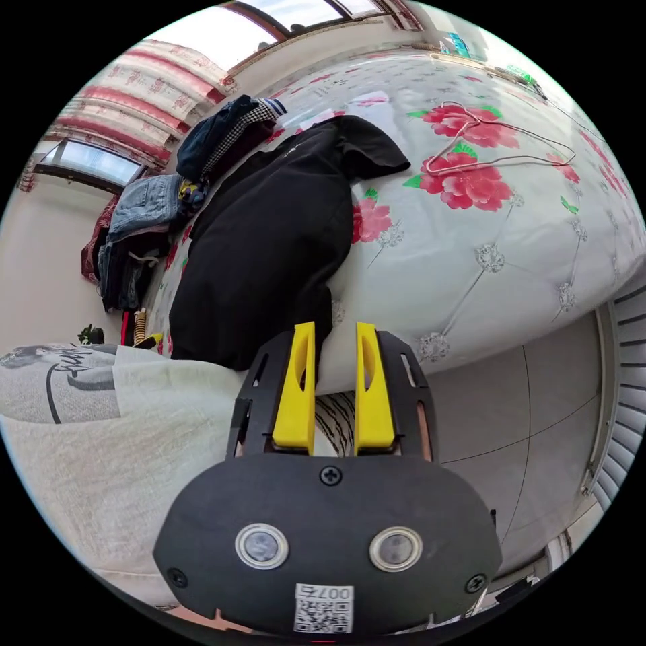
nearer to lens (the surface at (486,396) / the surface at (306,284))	The surface at (306,284).
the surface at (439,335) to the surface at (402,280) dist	7.2 cm.
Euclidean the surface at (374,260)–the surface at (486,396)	92.0 cm.
